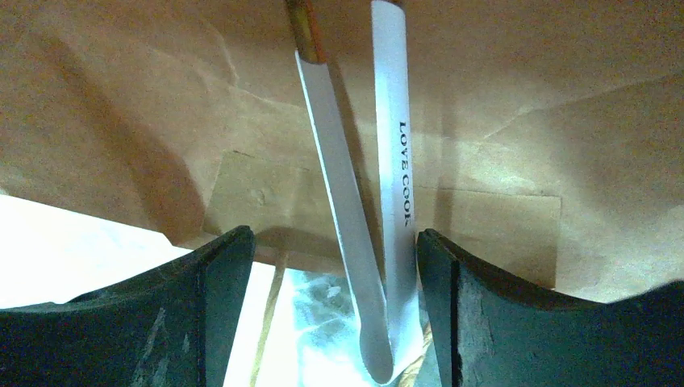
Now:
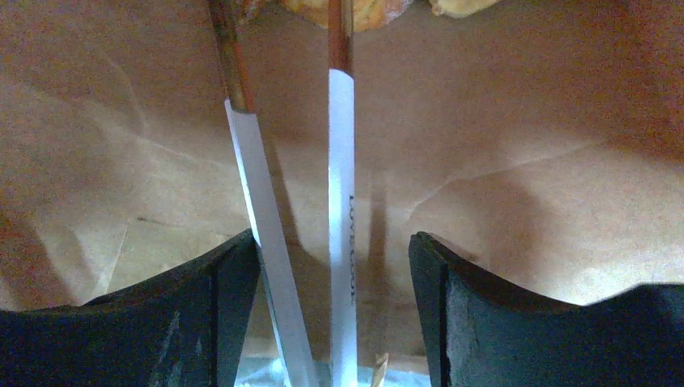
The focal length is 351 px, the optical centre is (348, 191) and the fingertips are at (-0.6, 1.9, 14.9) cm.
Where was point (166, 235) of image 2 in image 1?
[253, 167]
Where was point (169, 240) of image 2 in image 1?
[256, 171]
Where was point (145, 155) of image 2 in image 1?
[236, 100]
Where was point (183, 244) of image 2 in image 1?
[267, 175]
